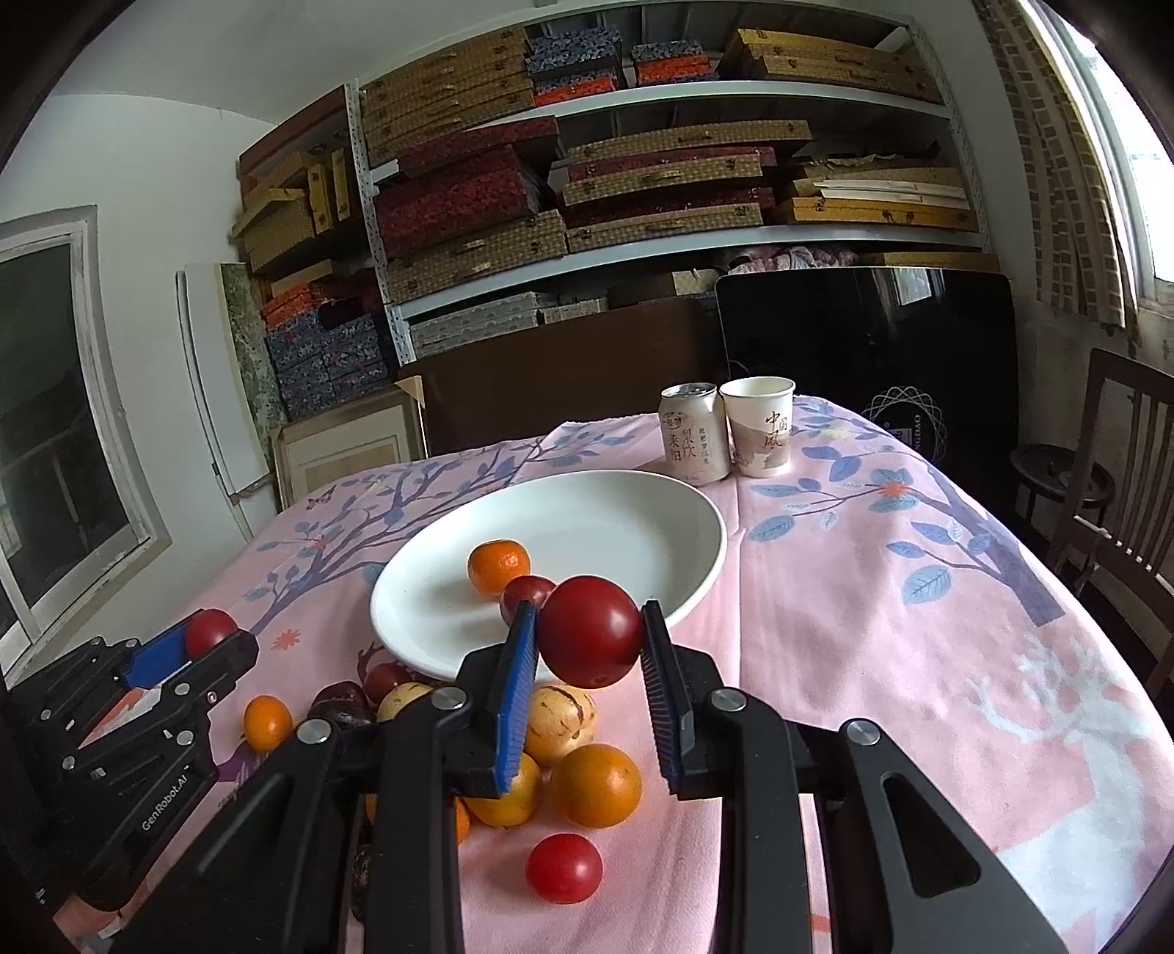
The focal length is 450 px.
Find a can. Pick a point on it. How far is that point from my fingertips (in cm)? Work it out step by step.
Where the fingertips would meet: pixel (594, 625), depth ~ 12.9 cm
Can: pixel (690, 409), depth ~ 39.6 cm
Ahead = object depth - fingertip depth = 39.6 - 12.9 = 26.7 cm
Right of the fingertips ~ 8.9 cm
Down from the fingertips ~ -11.9 cm
Distance = sqrt(ahead**2 + right**2 + down**2) = sqrt(26.7**2 + 8.9**2 + (-11.9)**2) = 30.6 cm
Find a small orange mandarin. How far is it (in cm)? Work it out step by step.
Position in the image: (495, 561)
Opposite edges: (472, 583), (521, 546)
Size in the image = sqrt((521 - 472)**2 + (583 - 546)**2) = 61 px
True size ~ 4.3 cm
Depth = focal length * true size / size in the image = 450 * 4.3 / 61 = 31.7 cm
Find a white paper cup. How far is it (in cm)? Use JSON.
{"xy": [756, 405], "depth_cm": 37.2}
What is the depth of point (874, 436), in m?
0.409
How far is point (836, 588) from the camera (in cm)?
24.5
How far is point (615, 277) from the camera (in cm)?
126.8
